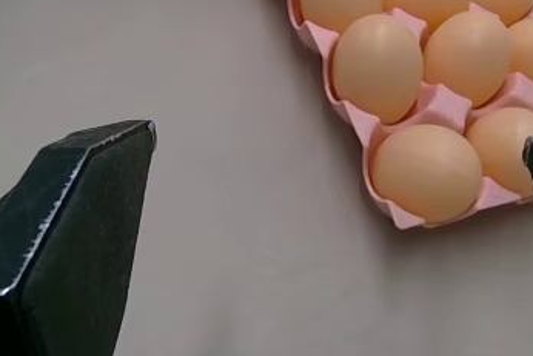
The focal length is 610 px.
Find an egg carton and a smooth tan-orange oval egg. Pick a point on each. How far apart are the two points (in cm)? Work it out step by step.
Egg carton: at (438, 107), depth ≈ 25.9 cm
Smooth tan-orange oval egg: at (424, 168), depth ≈ 22.7 cm
Gap across the image ≈ 2.6 cm
Depth gap = 25.9 − 22.7 = 3.2 cm
Straight-line distance = √(gap across the image² + depth gap²) = √(2.6² + 3.2²) = 4.1 cm
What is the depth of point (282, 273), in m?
0.22
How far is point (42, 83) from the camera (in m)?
0.26
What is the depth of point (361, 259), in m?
0.24
